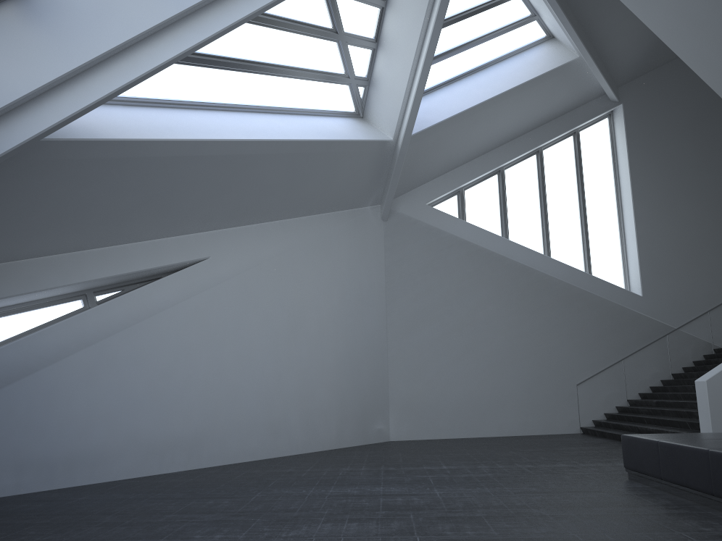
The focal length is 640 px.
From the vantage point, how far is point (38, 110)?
7518 mm

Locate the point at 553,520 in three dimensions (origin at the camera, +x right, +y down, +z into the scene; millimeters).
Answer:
(1763, 2291, 5878)

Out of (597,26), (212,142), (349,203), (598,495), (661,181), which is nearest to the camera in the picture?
(598,495)

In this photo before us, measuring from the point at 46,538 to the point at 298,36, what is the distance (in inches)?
371

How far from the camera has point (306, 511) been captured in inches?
259

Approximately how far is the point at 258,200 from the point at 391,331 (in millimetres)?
5517

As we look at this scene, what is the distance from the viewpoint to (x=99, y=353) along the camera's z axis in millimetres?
9406

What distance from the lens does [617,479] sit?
27.6 ft

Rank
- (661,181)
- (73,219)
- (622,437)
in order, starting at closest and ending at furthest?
(622,437) < (73,219) < (661,181)

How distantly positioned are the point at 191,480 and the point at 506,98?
12.1 metres

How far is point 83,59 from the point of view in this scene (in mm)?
7613

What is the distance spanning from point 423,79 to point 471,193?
17.4ft

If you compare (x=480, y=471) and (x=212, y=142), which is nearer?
(x=480, y=471)

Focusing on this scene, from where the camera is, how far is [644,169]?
62.6ft

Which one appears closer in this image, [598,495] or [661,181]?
[598,495]

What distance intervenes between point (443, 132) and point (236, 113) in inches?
240

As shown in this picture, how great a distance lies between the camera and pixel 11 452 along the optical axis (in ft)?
26.9

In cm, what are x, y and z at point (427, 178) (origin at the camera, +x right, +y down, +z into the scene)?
(177, -245, 1714)

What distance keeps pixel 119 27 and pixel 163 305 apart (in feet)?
14.6

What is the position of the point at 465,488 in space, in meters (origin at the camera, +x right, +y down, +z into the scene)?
(1.29, 2.68, 7.90)

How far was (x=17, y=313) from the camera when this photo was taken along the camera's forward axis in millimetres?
9261

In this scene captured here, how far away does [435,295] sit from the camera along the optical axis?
16735mm

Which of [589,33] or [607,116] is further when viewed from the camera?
[607,116]
